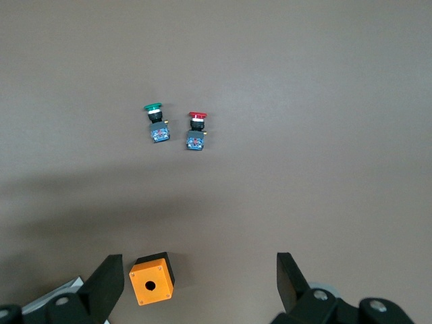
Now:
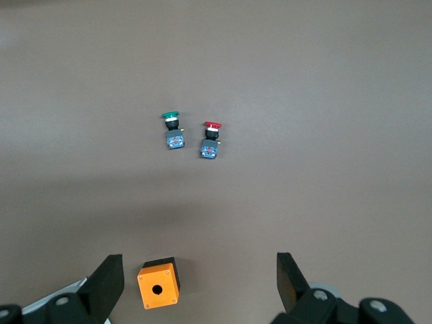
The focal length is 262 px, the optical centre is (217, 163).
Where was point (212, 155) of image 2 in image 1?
[199, 146]
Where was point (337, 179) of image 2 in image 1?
[329, 165]
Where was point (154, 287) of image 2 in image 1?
[147, 283]
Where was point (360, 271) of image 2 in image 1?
[357, 256]
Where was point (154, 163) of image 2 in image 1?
[139, 158]
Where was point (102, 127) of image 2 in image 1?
[83, 123]
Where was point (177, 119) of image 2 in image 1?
[160, 110]
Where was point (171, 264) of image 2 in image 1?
[163, 260]
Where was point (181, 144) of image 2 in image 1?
[166, 137]
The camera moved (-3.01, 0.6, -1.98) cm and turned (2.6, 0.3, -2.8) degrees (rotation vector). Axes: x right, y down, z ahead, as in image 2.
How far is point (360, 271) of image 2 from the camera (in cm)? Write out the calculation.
Match in image 1: (357, 256)
Lens distortion: small
With the camera's turn undone = (357, 256) rotated by (-2.6, -0.3, 2.8) degrees = (353, 276)
Disparity in x = 353 − 360 = -7 px, too small to triangulate
Depth by eye ≈ 62.6 cm
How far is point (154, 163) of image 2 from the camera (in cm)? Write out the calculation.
Match in image 1: (139, 158)
Lens distortion: small
With the camera's turn undone = (139, 158) rotated by (-2.6, -0.3, 2.8) degrees = (138, 166)
Disparity in x = 138 − 154 = -16 px
Pixels from centre = 138 − 217 = -79 px
Depth = (focal length × move right − pixels from centre × move ahead) ÷ disparity = (262 × (-3.01) − (-79) × (-1.98)) ÷ (-16) = (-788.62 − 156.42) ÷ (-16) = -945.04 ÷ (-16) = 59.1 cm
